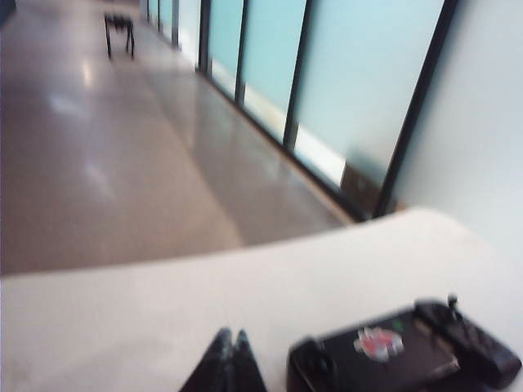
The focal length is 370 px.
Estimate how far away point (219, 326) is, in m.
0.40
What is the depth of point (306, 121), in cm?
242.6
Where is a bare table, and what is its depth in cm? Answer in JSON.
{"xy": [163, 311], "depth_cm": 40.2}
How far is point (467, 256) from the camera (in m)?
0.60
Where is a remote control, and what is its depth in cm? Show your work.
Position in the image: (400, 356)
Edge pixels: (297, 343), (502, 343)
Apparent span = 502 - 297 = 205 px
Actual span ~ 20.1 cm
Distance = focal length * actual span / apparent span = 370 * 20.1 / 205 = 36.3 cm
